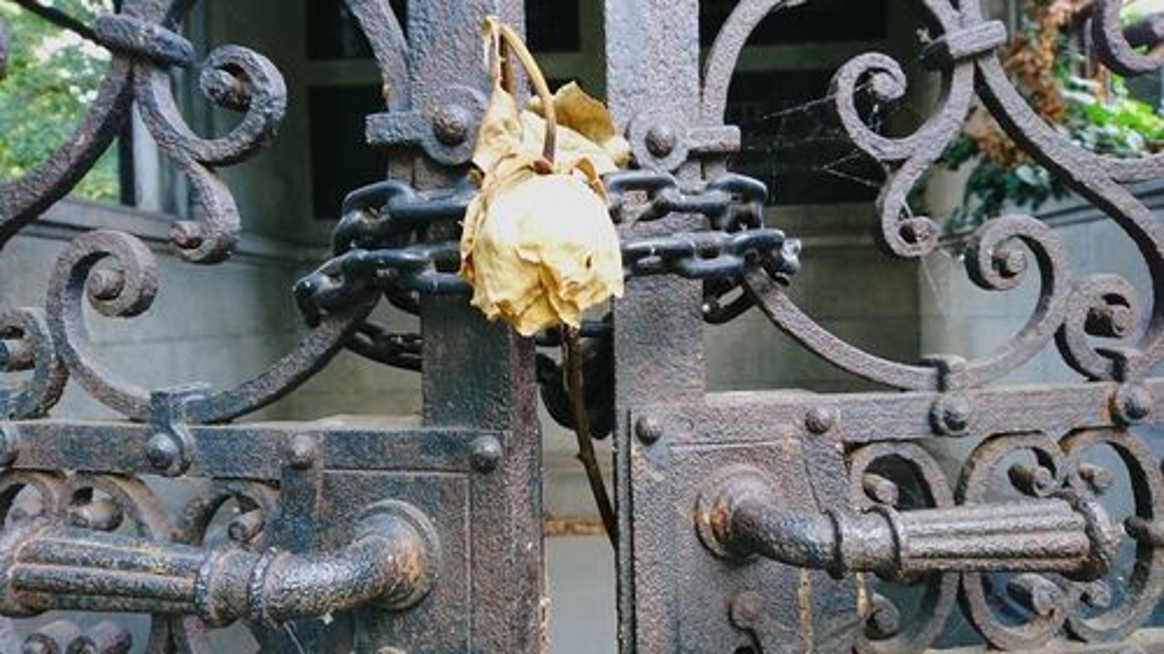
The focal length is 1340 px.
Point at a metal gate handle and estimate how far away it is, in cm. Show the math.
Location: (911, 534)
Opposite edges: (697, 524), (1116, 543)
Size in pixels = sqrt((1116 - 697)^2 + (543 - 524)^2) = 419 px
Physical size ≈ 14.4 cm
Distance from the camera = focal length * physical size / size in pixels = 1340 * 14.4 / 419 = 46.1 cm
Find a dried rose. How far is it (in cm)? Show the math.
Location: (541, 205)
Opposite edges: (508, 29), (543, 327)
Size in pixels = sqrt((543 - 508)^2 + (327 - 29)^2) = 300 px
Physical size ≈ 9.1 cm
Distance from the camera = focal length * physical size / size in pixels = 1340 * 9.1 / 300 = 40.6 cm
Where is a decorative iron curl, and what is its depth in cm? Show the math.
Location: (131, 296)
Opposite edges: (50, 296), (310, 375)
Size in pixels = sqrt((310 - 50)^2 + (375 - 296)^2) = 272 px
Physical size ≈ 10.8 cm
Distance from the camera = focal length * physical size / size in pixels = 1340 * 10.8 / 272 = 53.2 cm
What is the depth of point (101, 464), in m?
0.535
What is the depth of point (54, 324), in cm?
53.9
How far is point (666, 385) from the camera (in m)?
0.514
